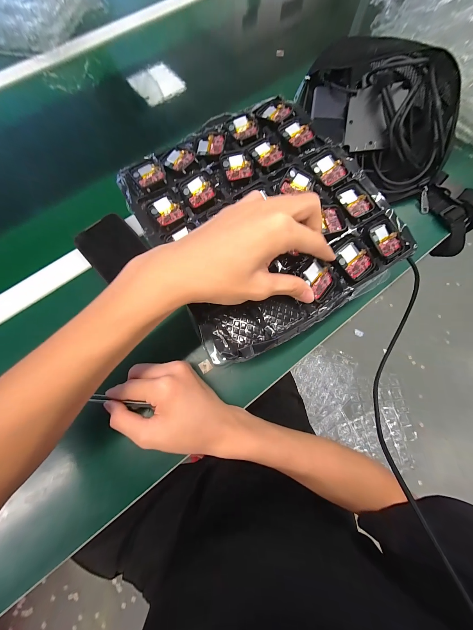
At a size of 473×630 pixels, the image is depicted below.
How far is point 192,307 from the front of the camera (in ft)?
0.752

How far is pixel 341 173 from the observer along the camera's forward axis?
26.4 centimetres

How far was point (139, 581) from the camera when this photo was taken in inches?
14.28

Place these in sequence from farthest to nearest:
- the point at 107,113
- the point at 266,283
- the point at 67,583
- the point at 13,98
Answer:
the point at 107,113 → the point at 67,583 → the point at 13,98 → the point at 266,283

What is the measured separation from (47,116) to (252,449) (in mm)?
1351

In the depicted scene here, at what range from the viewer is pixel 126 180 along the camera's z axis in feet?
0.888

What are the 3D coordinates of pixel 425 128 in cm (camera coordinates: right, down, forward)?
(30.7, -30.5, 35.7)

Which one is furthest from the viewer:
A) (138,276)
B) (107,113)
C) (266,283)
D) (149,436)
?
(107,113)

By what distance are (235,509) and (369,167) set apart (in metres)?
0.645

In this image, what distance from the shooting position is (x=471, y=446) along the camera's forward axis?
109.0 cm

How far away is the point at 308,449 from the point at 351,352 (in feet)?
2.929

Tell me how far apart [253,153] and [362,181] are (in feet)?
0.454

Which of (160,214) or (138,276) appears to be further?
(160,214)

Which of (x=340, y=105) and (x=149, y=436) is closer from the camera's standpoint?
(x=149, y=436)

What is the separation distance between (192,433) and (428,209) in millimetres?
490

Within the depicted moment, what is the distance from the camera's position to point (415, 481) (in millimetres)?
879

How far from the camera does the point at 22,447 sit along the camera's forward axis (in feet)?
0.498

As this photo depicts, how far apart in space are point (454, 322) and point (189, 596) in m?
1.412

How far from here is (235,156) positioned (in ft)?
0.900

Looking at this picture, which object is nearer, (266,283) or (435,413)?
(266,283)

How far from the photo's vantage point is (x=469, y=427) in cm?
105.8

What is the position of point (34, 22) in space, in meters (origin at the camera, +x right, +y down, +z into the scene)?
(-0.384, -0.556, 0.416)

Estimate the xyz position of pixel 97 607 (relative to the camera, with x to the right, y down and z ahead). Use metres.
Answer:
(-0.512, 1.082, 0.809)
